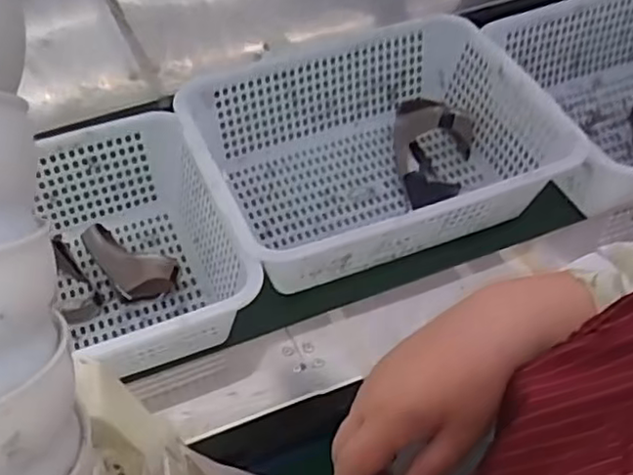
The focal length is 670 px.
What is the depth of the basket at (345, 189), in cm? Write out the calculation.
Endpoints: (217, 202), (545, 93)
Actual size ~ 40.5 cm
Size in pixels = sqrt((545 - 217)**2 + (202 - 93)**2) = 346 px
Distance = focal length * actual size / size in pixels = 670 * 40.5 / 346 = 78.4 cm
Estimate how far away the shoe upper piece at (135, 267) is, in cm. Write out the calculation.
Endpoints: (81, 236), (176, 281)
Actual size ~ 11.7 cm
Size in pixels = sqrt((176 - 81)**2 + (281 - 236)**2) = 105 px
Distance = focal length * actual size / size in pixels = 670 * 11.7 / 105 = 74.7 cm
